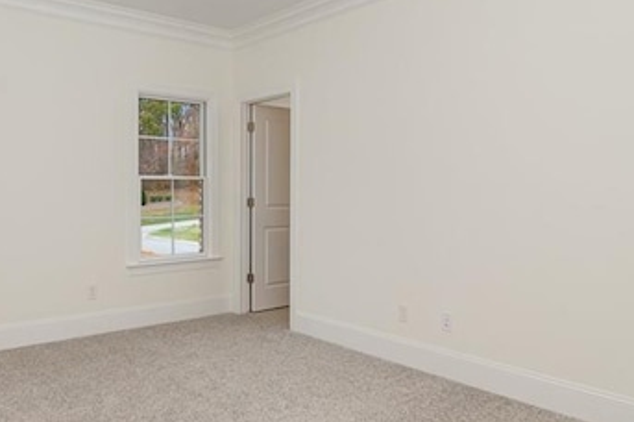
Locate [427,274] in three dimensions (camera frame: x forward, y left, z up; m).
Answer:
(4.07, -0.71, -0.42)

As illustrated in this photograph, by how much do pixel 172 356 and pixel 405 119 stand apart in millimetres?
2353

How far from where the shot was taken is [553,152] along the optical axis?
345 centimetres

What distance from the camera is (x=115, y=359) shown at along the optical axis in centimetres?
398

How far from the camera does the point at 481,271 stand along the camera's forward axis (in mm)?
3789

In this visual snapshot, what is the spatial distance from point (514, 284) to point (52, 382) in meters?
2.86

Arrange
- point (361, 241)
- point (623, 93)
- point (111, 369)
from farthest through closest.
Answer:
1. point (361, 241)
2. point (111, 369)
3. point (623, 93)

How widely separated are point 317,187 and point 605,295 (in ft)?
7.23

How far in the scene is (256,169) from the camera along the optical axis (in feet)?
18.4

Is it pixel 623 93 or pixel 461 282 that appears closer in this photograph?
pixel 623 93

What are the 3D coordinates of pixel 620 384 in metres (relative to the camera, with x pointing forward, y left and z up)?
(3.25, -1.50, -0.87)

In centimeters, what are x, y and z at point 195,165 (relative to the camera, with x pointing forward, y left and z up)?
(543, 117, 43)

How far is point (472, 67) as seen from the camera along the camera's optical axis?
149 inches

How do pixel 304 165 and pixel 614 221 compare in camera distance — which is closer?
pixel 614 221

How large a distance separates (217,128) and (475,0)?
2.62m

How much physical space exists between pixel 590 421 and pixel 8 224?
12.9 ft

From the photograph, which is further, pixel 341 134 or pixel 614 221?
pixel 341 134

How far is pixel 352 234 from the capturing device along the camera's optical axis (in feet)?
14.9

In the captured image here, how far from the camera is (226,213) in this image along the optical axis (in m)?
5.59

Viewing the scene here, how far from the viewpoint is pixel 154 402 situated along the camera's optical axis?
325cm

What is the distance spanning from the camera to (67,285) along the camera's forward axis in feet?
14.7

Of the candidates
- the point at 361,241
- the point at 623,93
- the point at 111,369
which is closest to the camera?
the point at 623,93

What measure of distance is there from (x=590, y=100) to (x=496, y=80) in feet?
1.84
